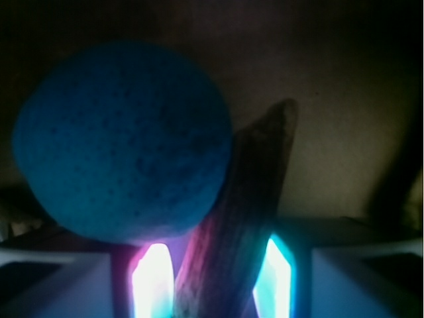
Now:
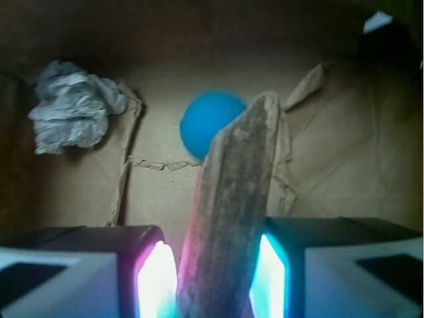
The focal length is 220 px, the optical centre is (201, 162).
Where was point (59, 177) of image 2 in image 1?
out of view
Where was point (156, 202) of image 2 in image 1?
out of view
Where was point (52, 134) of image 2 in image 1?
out of view
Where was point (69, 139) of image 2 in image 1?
out of view
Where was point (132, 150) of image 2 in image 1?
out of view
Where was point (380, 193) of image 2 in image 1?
out of view
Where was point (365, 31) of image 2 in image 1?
out of view
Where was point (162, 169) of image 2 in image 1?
out of view
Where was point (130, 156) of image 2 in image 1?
out of view
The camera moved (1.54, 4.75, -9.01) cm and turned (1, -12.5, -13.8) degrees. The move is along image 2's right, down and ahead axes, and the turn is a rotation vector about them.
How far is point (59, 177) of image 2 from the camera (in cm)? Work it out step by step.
Same point in image 1: out of view, so can't triangulate
Depth ≈ 16.7 cm
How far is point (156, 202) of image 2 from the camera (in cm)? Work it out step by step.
Same point in image 1: out of view, so can't triangulate
Depth ≈ 14.8 cm
